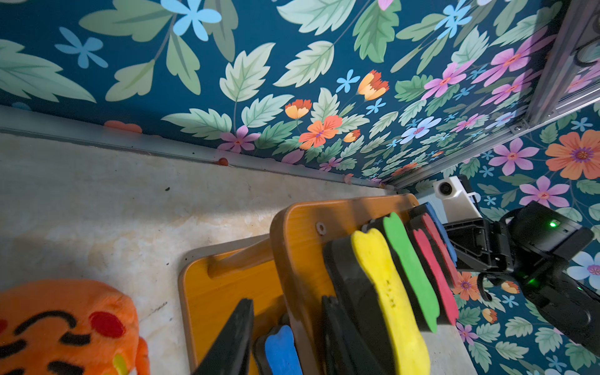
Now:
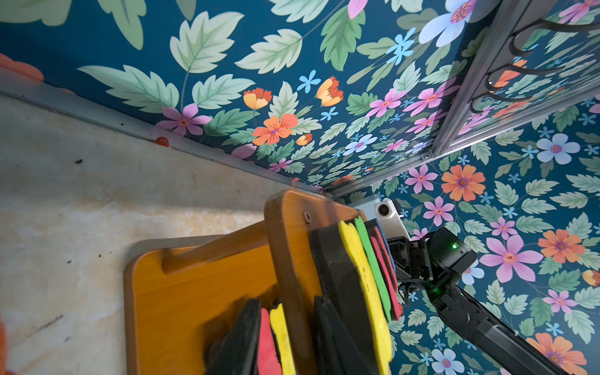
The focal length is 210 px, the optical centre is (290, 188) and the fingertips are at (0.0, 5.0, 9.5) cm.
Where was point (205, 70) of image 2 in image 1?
[249, 97]
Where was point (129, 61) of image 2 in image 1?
[193, 104]
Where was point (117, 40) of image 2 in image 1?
[183, 92]
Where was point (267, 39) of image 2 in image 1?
[300, 56]
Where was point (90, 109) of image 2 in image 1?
[172, 146]
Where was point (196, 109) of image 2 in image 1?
[246, 129]
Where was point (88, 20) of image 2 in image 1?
[163, 84]
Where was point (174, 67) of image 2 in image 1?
[225, 101]
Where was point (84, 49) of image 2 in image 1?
[163, 104]
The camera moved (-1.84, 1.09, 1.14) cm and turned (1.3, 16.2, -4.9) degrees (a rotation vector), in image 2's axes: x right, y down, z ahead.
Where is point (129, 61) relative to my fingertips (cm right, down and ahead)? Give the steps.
Same point in image 1: (193, 104)
Lens distortion: small
Corrected for the turn = (193, 104) rotated by (-1.3, -16.2, 4.9) degrees = (119, 82)
Disparity in y = 82 - 61 = 21 px
Pixels from centre = 82 - 188 = -106 px
Depth = (focal length * move down - pixels from centre * move ahead) / disparity = (210 * 1.09 - (-106) * 1.14) / 21 = (228.9 - (-120.84)) / 21 = 349.74 / 21 = 16.7 cm
Right of the camera ~ -12.8 cm
Down from the camera ~ -9.6 cm
Offset = (right, down, depth) - fingertips = (-12.8, -9.6, 16.7) - (0.0, 5.0, 9.5) = (-12.8, -14.6, 7.2) cm
Would the fingertips close on that exact spot? no
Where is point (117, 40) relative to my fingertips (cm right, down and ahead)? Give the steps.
Same point in image 1: (183, 92)
Lens distortion: small
Corrected for the turn = (183, 92) rotated by (-1.3, -16.2, 4.9) degrees = (106, 65)
Disparity in y = 65 - 40 = 25 px
Pixels from centre = 65 - 188 = -123 px
Depth = (focal length * move down - pixels from centre * move ahead) / disparity = (210 * 1.09 - (-123) * 1.14) / 25 = (228.9 - (-140.22)) / 25 = 369.12 / 25 = 14.8 cm
Right of the camera ~ -12.2 cm
Down from the camera ~ -9.9 cm
Offset = (right, down, depth) - fingertips = (-12.2, -9.9, 14.8) - (0.0, 5.0, 9.5) = (-12.2, -14.9, 5.3) cm
Would the fingertips close on that exact spot? no
